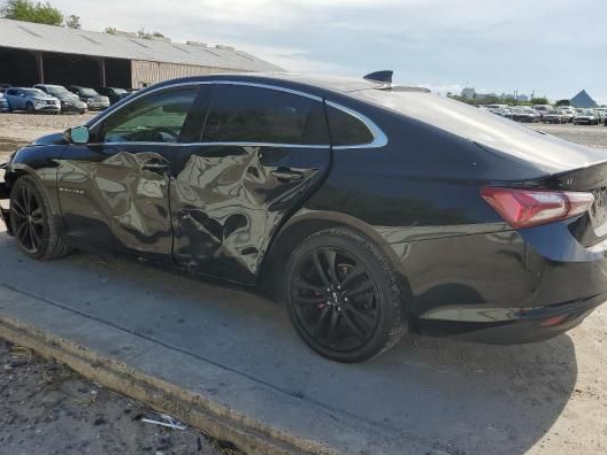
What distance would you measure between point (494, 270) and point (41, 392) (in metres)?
2.41

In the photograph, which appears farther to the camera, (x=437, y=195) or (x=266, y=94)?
(x=266, y=94)

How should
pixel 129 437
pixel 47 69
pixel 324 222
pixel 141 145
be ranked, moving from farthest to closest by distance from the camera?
pixel 47 69 → pixel 141 145 → pixel 324 222 → pixel 129 437

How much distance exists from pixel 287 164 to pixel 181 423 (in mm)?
1498

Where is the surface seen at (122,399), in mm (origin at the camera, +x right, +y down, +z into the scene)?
(-948, 899, 3036)

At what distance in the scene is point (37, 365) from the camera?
3.33 m

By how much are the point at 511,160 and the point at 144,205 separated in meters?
2.44

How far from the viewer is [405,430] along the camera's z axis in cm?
269

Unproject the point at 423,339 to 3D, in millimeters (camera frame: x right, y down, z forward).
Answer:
(768, 715, 3673)

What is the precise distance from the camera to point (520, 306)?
9.10 ft

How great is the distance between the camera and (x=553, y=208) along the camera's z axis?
8.95ft

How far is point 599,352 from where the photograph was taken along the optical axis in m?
3.58

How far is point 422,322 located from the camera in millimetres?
2983

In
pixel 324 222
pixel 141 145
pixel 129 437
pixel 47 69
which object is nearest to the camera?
pixel 129 437

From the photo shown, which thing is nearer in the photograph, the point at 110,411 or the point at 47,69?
the point at 110,411

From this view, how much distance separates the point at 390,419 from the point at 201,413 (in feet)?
2.99

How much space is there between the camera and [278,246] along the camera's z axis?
344cm

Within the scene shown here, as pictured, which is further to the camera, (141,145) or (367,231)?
(141,145)

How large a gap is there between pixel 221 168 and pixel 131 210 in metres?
0.89

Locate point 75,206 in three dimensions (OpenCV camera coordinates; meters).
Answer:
(-1.78, -0.17, 4.50)

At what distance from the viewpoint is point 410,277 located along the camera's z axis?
2.95 meters

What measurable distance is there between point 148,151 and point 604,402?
317cm

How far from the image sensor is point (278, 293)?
140 inches
